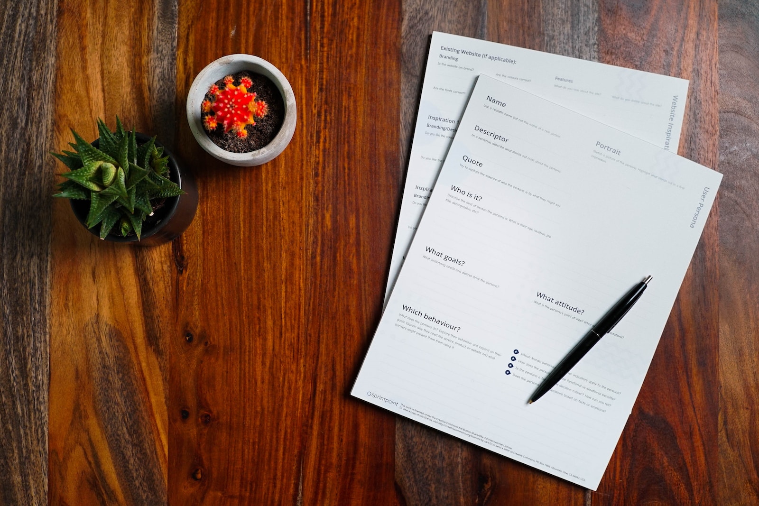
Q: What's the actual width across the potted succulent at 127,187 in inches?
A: 4.6 in
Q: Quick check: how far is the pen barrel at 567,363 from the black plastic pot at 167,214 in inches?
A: 14.2 in
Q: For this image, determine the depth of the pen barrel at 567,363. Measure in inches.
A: 22.4 in
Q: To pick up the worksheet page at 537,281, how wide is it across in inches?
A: 9.1 in
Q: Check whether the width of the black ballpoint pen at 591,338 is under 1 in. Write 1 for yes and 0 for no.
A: 1
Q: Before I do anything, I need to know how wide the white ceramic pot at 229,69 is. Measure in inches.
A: 3.6 in
